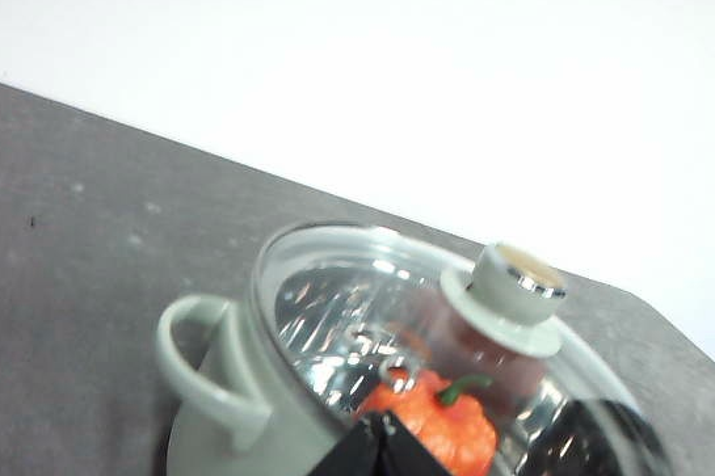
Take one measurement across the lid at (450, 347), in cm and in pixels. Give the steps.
Actual span ≈ 24.2 cm
Endpoints: (269, 243), (671, 475)
Apparent span = √((671 − 269)² + (475 − 243)²) = 464 px
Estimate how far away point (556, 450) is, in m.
0.37
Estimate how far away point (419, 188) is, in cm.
91.7
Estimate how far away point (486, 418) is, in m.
0.33
